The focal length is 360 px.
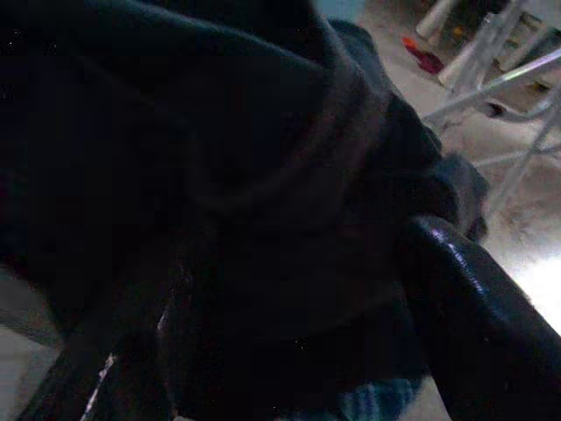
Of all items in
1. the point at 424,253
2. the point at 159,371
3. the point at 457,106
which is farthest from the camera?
the point at 457,106

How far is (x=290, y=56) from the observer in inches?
3.49

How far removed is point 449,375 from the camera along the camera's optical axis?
2.79 inches

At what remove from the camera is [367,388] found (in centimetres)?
12.8

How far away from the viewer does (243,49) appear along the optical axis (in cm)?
8.7

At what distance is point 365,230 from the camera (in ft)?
0.377

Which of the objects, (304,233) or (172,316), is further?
(304,233)

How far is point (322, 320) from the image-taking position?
0.113m

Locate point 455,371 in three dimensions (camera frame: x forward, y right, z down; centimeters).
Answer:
(6.9, 3.4, 3.1)

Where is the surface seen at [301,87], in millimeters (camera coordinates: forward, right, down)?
(89, 4, -32)

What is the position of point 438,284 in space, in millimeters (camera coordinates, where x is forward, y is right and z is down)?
(77, 34, 16)

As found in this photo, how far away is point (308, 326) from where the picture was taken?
0.112 meters

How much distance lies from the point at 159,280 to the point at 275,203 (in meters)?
0.041

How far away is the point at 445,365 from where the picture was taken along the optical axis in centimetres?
7.2

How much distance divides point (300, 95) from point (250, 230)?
40 mm

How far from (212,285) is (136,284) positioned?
1.25 inches

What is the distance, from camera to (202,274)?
83mm

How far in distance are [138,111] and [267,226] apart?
0.150 ft

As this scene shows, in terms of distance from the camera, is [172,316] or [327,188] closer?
[172,316]

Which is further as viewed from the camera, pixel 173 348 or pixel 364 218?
pixel 364 218

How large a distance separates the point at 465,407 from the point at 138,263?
69mm

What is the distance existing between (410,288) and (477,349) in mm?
28

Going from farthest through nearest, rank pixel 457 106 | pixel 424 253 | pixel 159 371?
pixel 457 106, pixel 424 253, pixel 159 371
